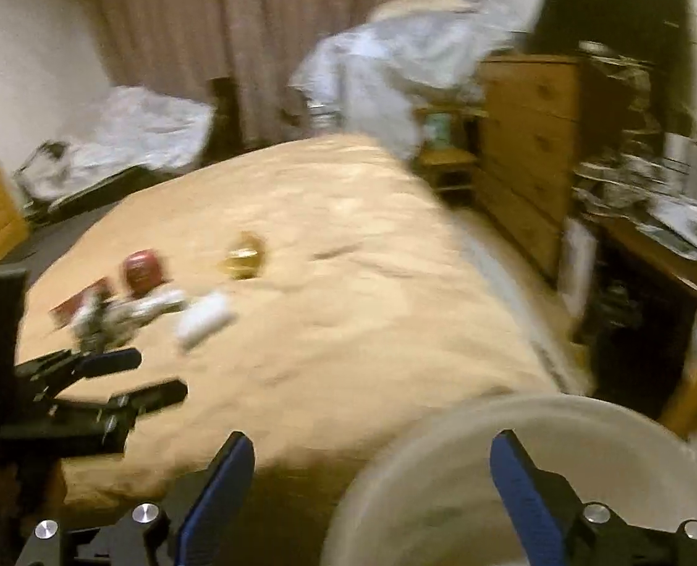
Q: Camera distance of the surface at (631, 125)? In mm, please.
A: 828mm.
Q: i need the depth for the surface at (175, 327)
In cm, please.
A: 44.8cm.
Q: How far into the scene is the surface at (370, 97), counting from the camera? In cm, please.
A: 187.4cm.
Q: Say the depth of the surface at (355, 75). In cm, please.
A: 185.5cm.
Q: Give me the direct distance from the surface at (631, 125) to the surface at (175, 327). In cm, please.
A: 124.3cm.
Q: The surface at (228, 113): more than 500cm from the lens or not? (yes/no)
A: No.
